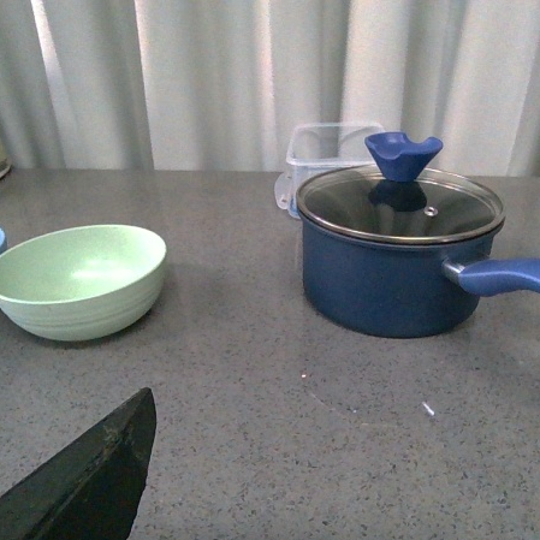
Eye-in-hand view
The green bowl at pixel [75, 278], relative to the gripper: left side or right side? Left
What forward advance puts the fingertips level with the green bowl? Round it. Spell it out. Twelve inches
